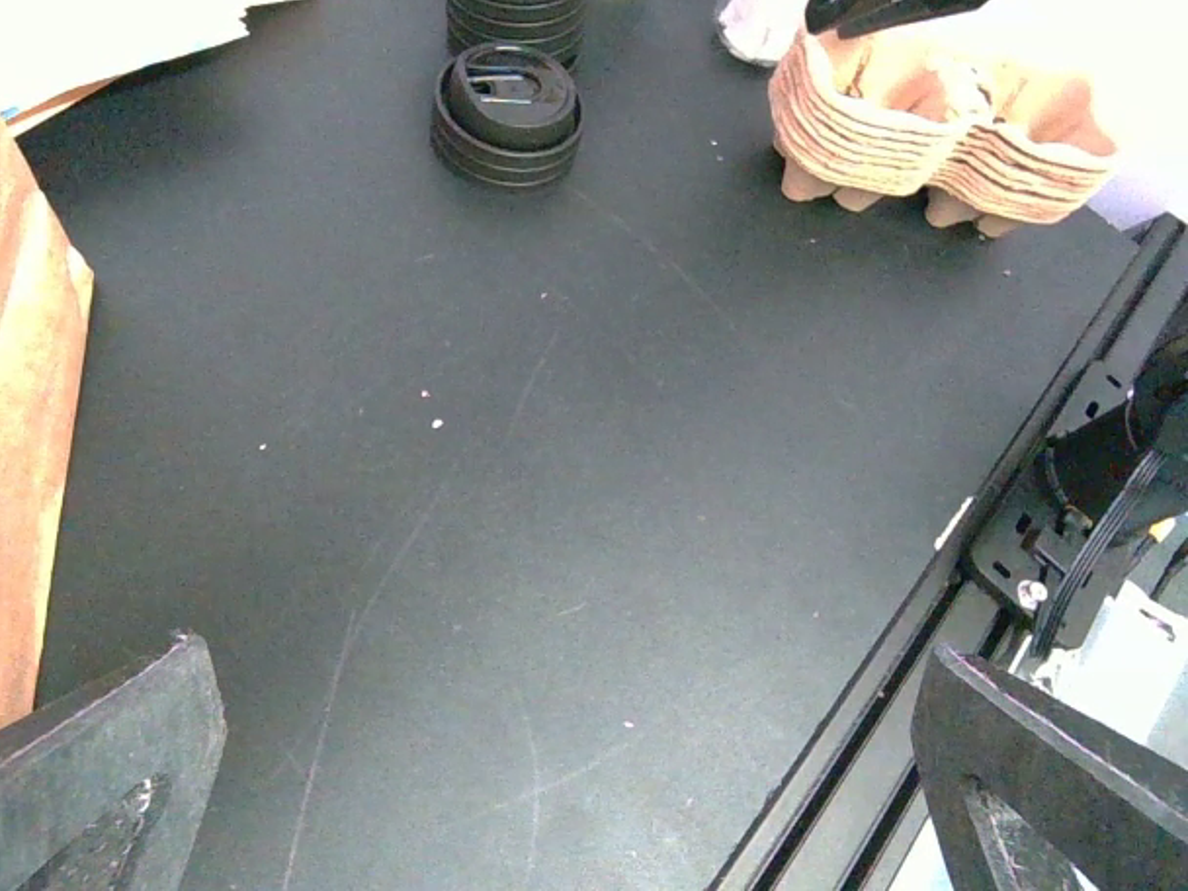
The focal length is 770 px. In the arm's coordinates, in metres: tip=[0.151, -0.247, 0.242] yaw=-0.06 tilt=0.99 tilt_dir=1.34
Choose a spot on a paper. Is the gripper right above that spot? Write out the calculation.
Paper: at (47, 26)
Going straight down, the gripper lands at: (419, 806)
Gap right in the image ~ -0.219 m
Gap up in the image ~ 0.332 m
Image right, in the arm's axes = (cos(yaw), sin(yaw)) = (cos(-0.06), sin(-0.06)) = (0.998, -0.060)
Image up, in the arm's axes = (-sin(yaw), cos(yaw)) = (0.060, 0.998)
Move = gap right * image right + gap up * image up = -0.219 * (0.998, -0.060) + 0.332 * (0.060, 0.998) = (-0.199, 0.344) m
New position = tip + move = (0.151, -0.247) + (-0.199, 0.344) = (-0.048, 0.097) m
Length of the move = sqrt((-0.199)**2 + 0.344**2) = 0.397 m
Lined up (within 0.02 m)? 0.397 >= 0.02, so no
